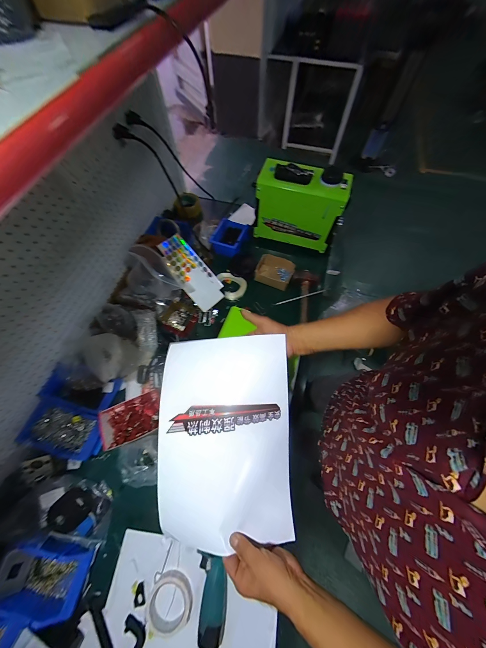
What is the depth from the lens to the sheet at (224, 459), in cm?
48.0
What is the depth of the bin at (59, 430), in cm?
65.5
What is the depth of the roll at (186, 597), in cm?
51.9
